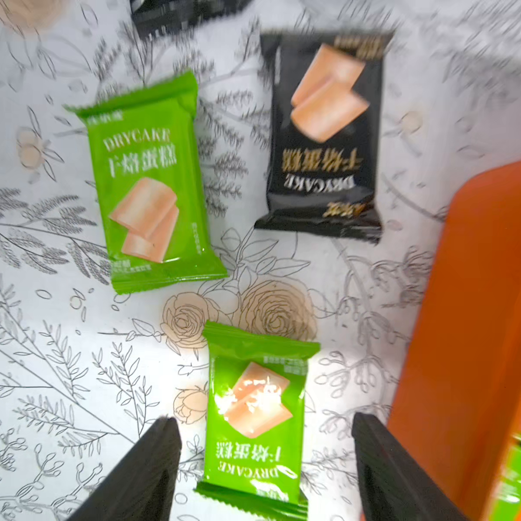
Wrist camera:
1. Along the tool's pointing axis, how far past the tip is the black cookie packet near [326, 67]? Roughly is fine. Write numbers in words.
Seven centimetres.
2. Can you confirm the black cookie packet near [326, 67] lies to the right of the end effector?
Yes.
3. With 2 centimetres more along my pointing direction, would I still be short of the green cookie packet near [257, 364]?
Yes.
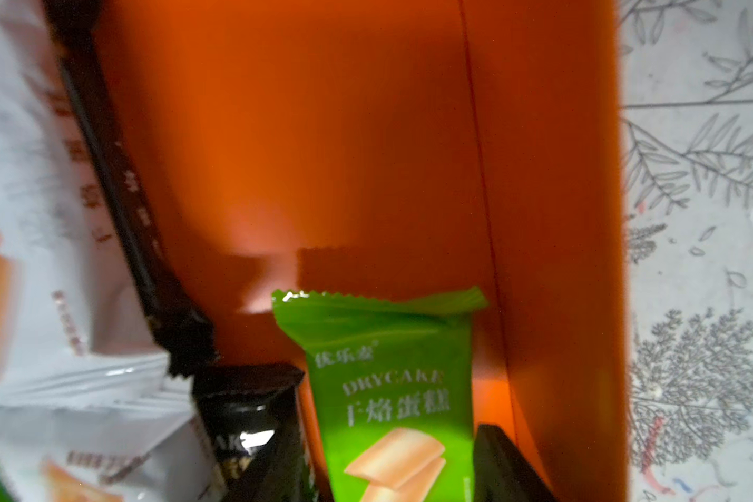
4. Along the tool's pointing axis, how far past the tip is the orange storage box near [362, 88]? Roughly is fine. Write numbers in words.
Three centimetres.
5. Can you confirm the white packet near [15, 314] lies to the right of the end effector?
No.
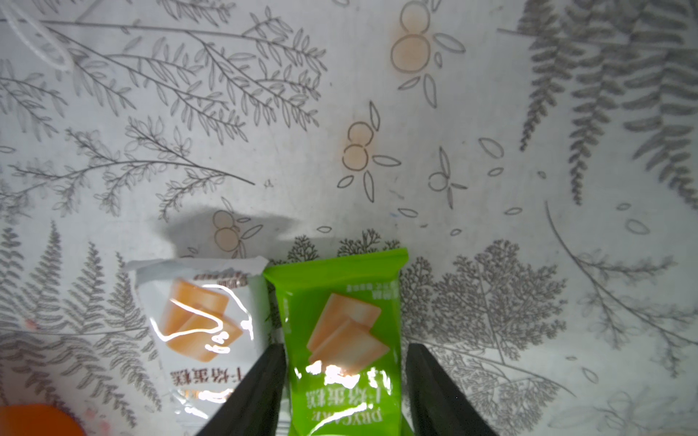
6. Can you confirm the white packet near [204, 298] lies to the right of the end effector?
No.
